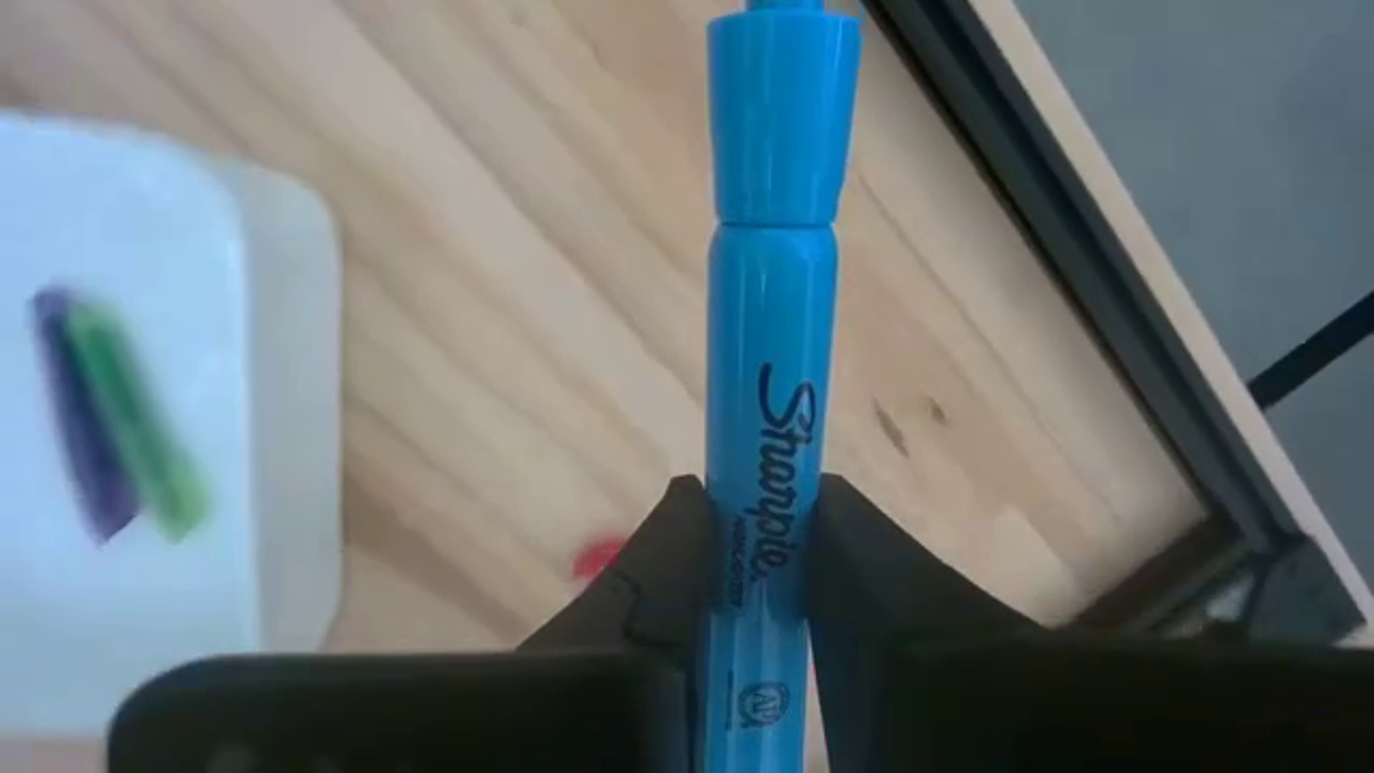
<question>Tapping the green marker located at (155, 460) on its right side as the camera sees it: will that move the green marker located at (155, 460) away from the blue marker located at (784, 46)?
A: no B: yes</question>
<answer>B</answer>
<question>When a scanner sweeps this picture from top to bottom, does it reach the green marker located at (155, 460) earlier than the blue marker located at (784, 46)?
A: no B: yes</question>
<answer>A</answer>
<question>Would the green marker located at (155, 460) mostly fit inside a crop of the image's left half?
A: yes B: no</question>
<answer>A</answer>
